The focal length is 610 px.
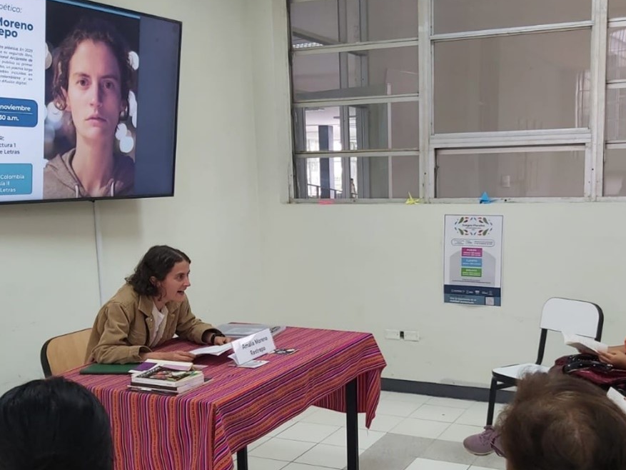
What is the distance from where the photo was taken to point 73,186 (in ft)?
10.3

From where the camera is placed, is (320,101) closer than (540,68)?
No

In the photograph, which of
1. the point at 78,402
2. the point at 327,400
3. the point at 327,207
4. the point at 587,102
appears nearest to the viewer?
the point at 78,402

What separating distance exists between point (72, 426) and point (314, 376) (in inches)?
58.0

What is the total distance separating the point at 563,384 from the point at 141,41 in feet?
9.91

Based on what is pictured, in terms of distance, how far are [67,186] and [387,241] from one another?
6.49ft

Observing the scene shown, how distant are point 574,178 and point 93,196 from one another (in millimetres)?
2775

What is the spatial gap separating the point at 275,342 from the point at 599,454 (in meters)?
1.93

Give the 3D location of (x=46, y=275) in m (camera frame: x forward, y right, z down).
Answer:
(3.17, -1.29, 0.20)

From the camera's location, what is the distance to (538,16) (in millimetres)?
3697

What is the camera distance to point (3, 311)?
2995 millimetres

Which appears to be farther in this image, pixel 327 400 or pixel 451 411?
pixel 451 411

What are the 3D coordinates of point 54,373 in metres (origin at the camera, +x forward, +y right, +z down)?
(2.62, -1.04, 0.56)

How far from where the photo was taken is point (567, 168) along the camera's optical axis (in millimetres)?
3672

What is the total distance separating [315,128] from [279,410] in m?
2.67

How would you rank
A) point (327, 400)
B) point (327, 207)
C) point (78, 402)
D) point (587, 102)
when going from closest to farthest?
point (78, 402)
point (327, 400)
point (587, 102)
point (327, 207)

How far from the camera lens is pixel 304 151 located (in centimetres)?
456

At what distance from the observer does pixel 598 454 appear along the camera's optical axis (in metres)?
0.93

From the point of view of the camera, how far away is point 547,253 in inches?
142

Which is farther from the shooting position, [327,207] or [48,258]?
[327,207]

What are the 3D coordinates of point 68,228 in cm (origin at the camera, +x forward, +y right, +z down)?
(328, -123, -4)

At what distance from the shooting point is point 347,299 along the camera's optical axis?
430cm

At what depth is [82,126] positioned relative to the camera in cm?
314
